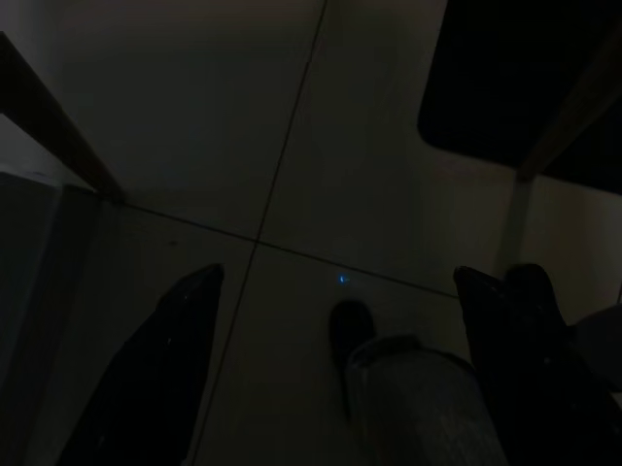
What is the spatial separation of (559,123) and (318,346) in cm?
45.1

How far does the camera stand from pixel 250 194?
2.077 ft

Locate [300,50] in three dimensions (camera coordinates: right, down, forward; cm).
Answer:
(-2.5, -31.1, 65.3)

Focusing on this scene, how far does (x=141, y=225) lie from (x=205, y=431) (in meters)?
0.344

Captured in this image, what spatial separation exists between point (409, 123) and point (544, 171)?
23.2 cm

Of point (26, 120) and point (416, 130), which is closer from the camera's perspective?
point (26, 120)

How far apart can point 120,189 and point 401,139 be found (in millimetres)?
461

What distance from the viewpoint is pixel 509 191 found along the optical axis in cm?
63.2

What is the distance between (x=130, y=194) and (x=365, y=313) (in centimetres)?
42.8

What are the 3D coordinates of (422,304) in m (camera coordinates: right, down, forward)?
(0.171, 0.112, 0.623)

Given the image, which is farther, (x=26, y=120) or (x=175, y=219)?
(x=175, y=219)

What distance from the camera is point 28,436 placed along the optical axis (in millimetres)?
607

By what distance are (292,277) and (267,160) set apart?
195 millimetres

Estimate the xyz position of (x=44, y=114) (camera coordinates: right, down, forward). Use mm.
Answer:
(-270, -121, 380)

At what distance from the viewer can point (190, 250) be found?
628 mm

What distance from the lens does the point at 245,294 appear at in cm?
62.5

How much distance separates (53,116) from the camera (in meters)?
0.392

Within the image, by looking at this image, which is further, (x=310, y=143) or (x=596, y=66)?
(x=310, y=143)

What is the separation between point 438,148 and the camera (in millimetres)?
637

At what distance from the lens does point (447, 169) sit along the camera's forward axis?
63.7 centimetres

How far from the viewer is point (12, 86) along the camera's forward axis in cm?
33.2
